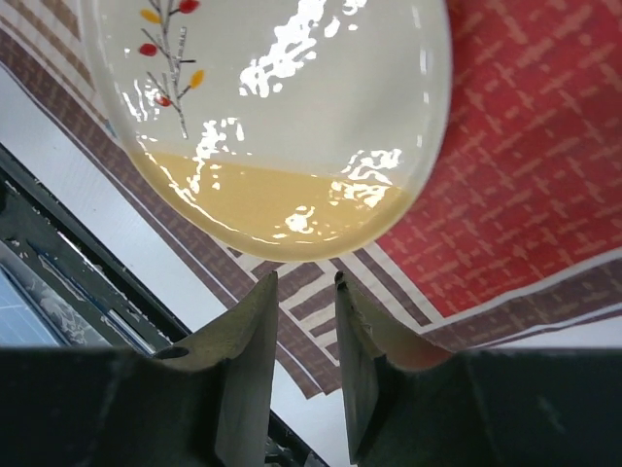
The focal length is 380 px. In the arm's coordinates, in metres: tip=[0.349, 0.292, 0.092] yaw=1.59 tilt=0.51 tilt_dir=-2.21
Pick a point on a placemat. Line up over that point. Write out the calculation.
Placemat: pixel (506, 250)
Going straight down, the gripper lands at: (361, 192)
Offset right in the picture ≈ 0.078 m
Offset up in the picture ≈ -0.018 m
Picture right, in the arm's axes = (cos(yaw), sin(yaw)) = (cos(1.59), sin(1.59)) = (-0.019, 1.000)
Picture up, in the arm's axes = (-sin(yaw), cos(yaw)) = (-1.000, -0.019)
Move = offset right * picture right + offset up * picture up = 0.078 * (-0.019, 1.000) + (-0.018) * (-1.000, -0.019) = (0.017, 0.078) m
Target = tip + move = (0.349, 0.292) + (0.017, 0.078) = (0.366, 0.370) m
Distance to move = sqrt(0.017^2 + 0.078^2) = 0.080 m
Lined up before moving (within 0.02 m)? 0.080 >= 0.02, so no
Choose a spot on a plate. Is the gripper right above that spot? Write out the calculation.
Plate: pixel (286, 122)
Going straight down, the gripper lands at: (361, 192)
Offset right in the picture ≈ -0.044 m
Offset up in the picture ≈ 0.033 m
Picture right, in the arm's axes = (cos(yaw), sin(yaw)) = (cos(1.59), sin(1.59)) = (-0.019, 1.000)
Picture up, in the arm's axes = (-sin(yaw), cos(yaw)) = (-1.000, -0.019)
Move = offset right * picture right + offset up * picture up = -0.044 * (-0.019, 1.000) + 0.033 * (-1.000, -0.019) = (-0.032, -0.045) m
Target = tip + move = (0.349, 0.292) + (-0.032, -0.045) = (0.317, 0.247) m
Distance to move = sqrt((-0.032)^2 + (-0.045)^2) = 0.055 m
Lined up (within 0.02 m)? 0.055 >= 0.02, so no
